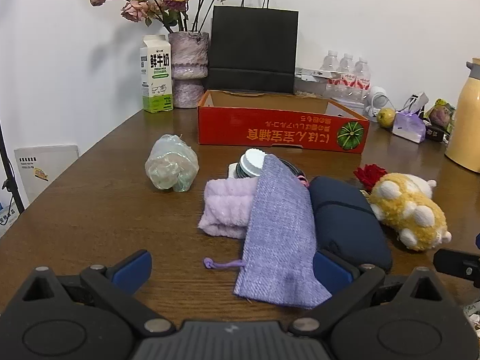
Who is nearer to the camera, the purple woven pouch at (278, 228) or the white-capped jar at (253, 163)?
That's the purple woven pouch.

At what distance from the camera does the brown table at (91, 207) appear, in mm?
That's 269mm.

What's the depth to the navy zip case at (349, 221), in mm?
The camera is 208mm from the navy zip case at (349, 221).

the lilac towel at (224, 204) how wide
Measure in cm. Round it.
Just about 4cm.

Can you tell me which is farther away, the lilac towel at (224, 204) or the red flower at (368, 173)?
The red flower.

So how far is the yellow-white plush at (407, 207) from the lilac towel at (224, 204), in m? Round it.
I get 0.19m.

